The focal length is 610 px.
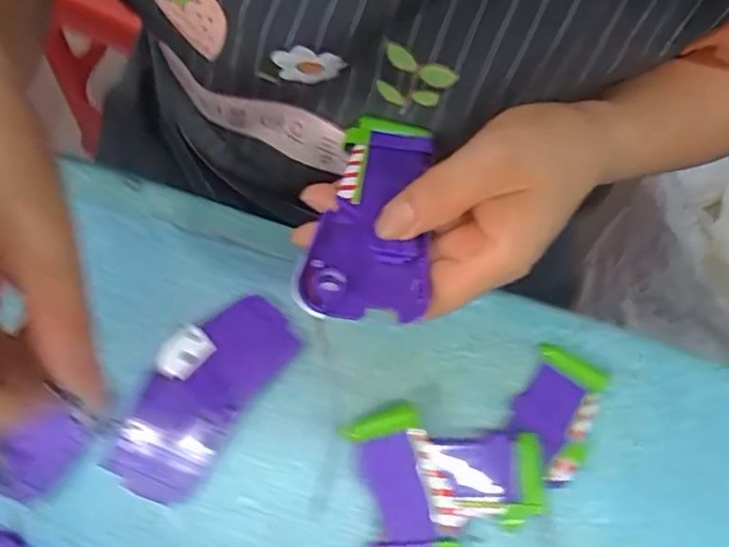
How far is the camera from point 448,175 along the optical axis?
0.247m

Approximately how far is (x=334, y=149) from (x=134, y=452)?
0.187 m

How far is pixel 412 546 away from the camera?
293mm

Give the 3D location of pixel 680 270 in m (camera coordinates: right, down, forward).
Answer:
(0.355, -0.004, 0.686)

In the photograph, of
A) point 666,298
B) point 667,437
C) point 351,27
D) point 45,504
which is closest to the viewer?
point 351,27

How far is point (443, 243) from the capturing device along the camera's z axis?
10.17 inches

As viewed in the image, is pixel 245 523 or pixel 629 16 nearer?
pixel 629 16

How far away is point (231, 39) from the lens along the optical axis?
28.2 cm

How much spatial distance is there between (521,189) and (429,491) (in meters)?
0.153

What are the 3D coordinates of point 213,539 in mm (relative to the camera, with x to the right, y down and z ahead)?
(-73, 129, 298)

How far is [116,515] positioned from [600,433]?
0.245 meters

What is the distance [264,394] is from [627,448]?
190mm

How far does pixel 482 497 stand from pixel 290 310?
137 mm

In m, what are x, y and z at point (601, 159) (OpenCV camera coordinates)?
(0.104, -0.050, 0.268)

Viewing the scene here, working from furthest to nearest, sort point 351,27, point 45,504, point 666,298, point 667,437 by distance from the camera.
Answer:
point 666,298 > point 667,437 > point 45,504 > point 351,27

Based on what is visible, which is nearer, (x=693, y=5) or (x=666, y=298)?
(x=693, y=5)

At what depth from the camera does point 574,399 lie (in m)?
0.320

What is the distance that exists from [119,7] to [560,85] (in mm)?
620

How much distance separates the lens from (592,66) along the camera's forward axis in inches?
10.97

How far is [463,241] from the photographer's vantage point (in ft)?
0.830

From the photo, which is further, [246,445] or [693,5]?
[246,445]

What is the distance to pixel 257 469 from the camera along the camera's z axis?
1.010 ft

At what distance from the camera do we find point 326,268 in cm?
24.5
